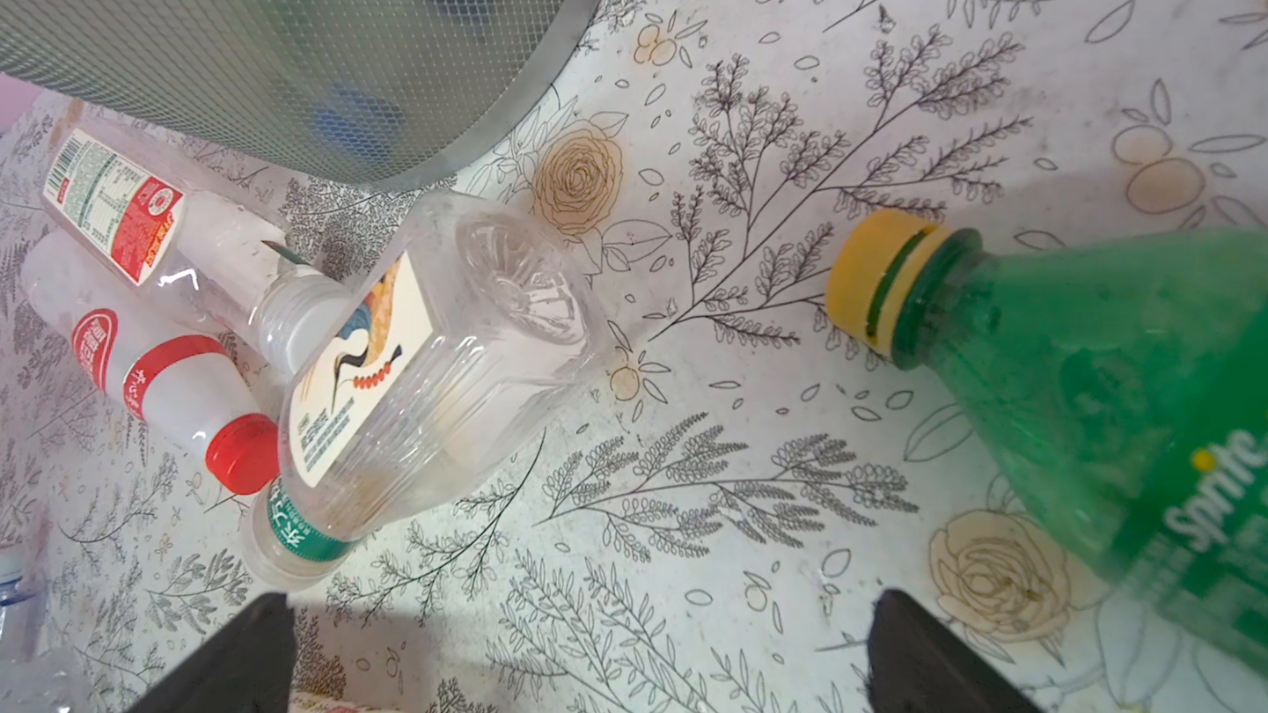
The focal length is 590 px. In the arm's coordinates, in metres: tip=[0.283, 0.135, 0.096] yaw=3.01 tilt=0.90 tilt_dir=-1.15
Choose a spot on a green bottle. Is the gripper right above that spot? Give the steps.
Green bottle: pixel (1193, 383)
Going straight down, the gripper lands at: (745, 557)
Offset right in the image ≈ 0.085 m
Offset up in the image ≈ 0.033 m
Image right, in the arm's axes = (cos(yaw), sin(yaw)) = (cos(3.01), sin(3.01)) = (-0.991, 0.131)
Image up, in the arm's axes = (-sin(yaw), cos(yaw)) = (-0.131, -0.991)
Move = offset right · image right + offset up · image up = 0.085 · (-0.991, 0.131) + 0.033 · (-0.131, -0.991) = (-0.089, -0.022) m
New position = tip + move = (0.283, 0.135) + (-0.089, -0.022) = (0.194, 0.113) m
Distance to move = √((-0.089)² + (-0.022)²) = 0.092 m
Lined up (within 0.02 m)? 0.092 ≥ 0.02, so no
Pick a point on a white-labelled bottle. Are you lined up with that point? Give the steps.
White-labelled bottle: pixel (161, 368)
Going straight down, the gripper lands at: (745, 557)
Offset right in the image ≈ -0.259 m
Offset up in the image ≈ 0.065 m
Image right, in the arm's axes = (cos(yaw), sin(yaw)) = (cos(3.01), sin(3.01)) = (-0.991, 0.131)
Image up, in the arm's axes = (-sin(yaw), cos(yaw)) = (-0.131, -0.991)
Move = offset right · image right + offset up · image up = -0.259 · (-0.991, 0.131) + 0.065 · (-0.131, -0.991) = (0.248, -0.098) m
New position = tip + move = (0.283, 0.135) + (0.248, -0.098) = (0.531, 0.037) m
Distance to move = √(0.248² + (-0.098)²) = 0.267 m
Lined up (within 0.02 m)? 0.267 ≥ 0.02, so no
